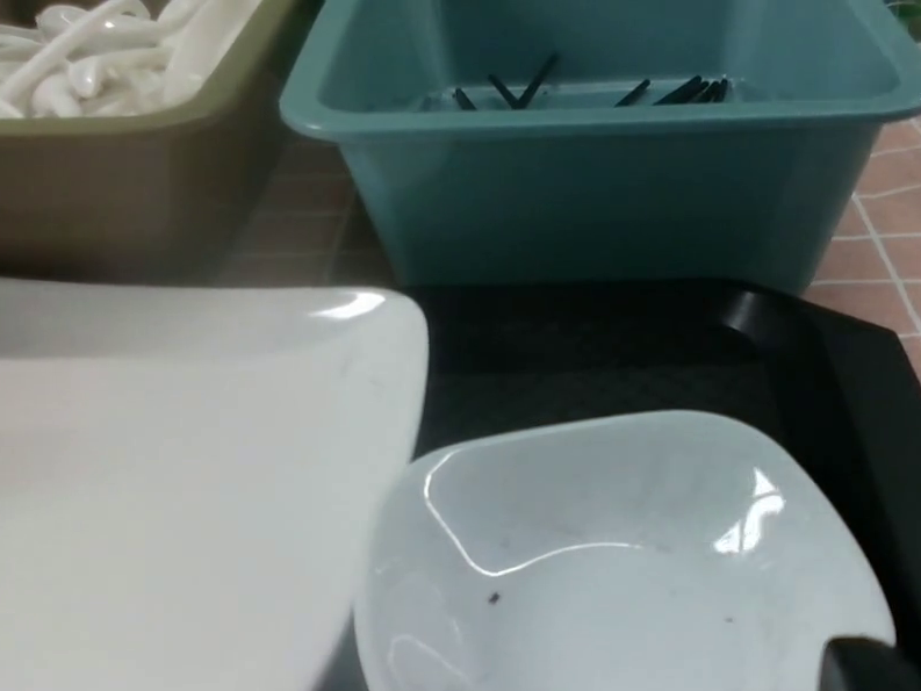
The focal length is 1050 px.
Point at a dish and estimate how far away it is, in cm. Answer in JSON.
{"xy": [618, 584], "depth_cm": 30.8}
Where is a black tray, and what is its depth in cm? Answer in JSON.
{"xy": [556, 352], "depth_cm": 40.4}
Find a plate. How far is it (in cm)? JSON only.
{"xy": [113, 454], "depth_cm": 36.0}
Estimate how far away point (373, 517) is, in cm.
29.9
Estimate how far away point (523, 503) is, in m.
0.316
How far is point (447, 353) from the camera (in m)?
0.404
